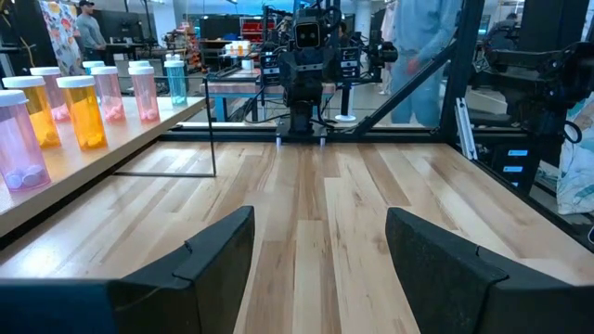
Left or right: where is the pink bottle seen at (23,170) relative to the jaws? I'm going with left.
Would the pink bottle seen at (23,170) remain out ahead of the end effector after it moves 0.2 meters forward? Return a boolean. False
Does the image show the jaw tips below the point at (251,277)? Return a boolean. False.
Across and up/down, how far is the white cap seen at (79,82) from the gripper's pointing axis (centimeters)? You'd move 19.7 centimeters left and 3.9 centimeters up.
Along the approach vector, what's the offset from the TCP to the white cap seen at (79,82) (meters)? 0.165 meters along the approach axis.
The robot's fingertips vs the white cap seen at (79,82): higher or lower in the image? The robot's fingertips are lower in the image.
